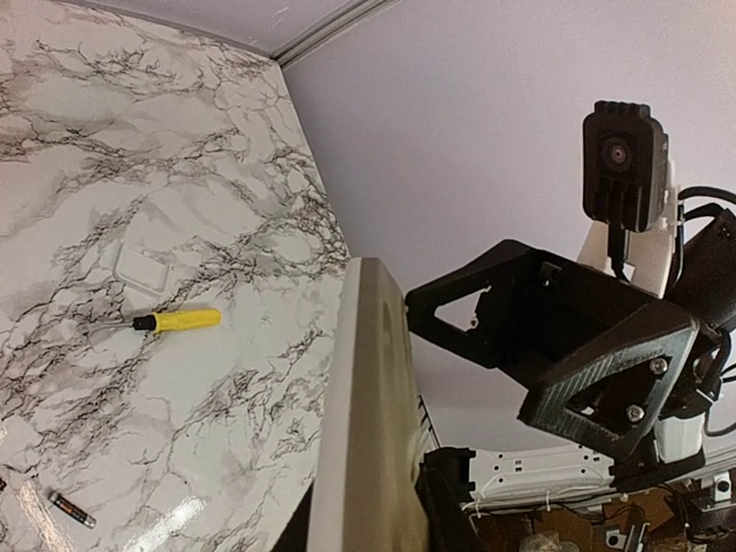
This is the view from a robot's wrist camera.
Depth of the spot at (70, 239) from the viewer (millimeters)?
About 266 millimeters from the camera.
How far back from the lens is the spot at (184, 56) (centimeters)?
That's 43.6 centimeters.
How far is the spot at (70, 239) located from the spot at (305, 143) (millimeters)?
They're about 464 millimeters apart.
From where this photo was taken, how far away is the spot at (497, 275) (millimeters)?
Around 173 millimeters.
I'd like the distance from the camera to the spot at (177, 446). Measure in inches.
12.0 inches.
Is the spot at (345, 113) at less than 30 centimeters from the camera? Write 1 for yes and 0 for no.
0
